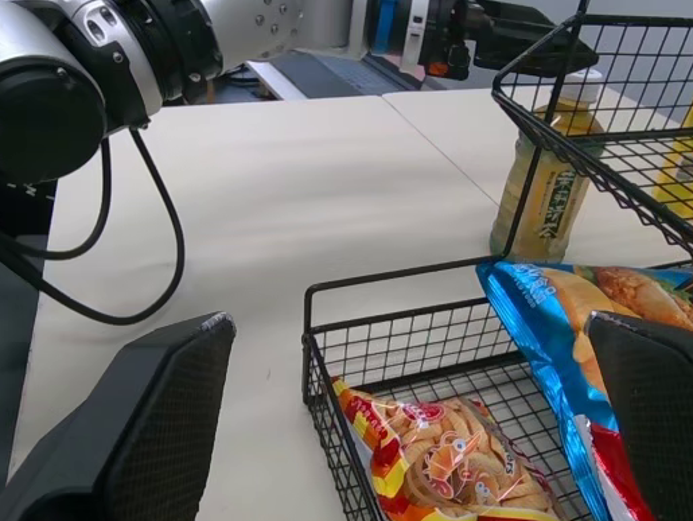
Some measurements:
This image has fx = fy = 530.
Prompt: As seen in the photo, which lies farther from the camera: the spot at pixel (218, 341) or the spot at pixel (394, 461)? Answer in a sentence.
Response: Of the spot at pixel (218, 341) and the spot at pixel (394, 461), the more remote from the camera is the spot at pixel (394, 461).

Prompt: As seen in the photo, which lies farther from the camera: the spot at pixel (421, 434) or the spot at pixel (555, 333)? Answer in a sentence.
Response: Of the spot at pixel (421, 434) and the spot at pixel (555, 333), the more remote from the camera is the spot at pixel (555, 333).

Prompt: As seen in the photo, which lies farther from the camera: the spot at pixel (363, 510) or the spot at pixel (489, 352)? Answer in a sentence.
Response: Of the spot at pixel (363, 510) and the spot at pixel (489, 352), the more remote from the camera is the spot at pixel (489, 352).

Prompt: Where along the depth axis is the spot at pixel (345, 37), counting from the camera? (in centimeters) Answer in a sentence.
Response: The depth of the spot at pixel (345, 37) is 33.3 centimeters.

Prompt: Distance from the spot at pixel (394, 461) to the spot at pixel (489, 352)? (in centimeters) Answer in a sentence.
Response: The spot at pixel (394, 461) lies at a distance from the spot at pixel (489, 352) of about 15.1 centimeters.

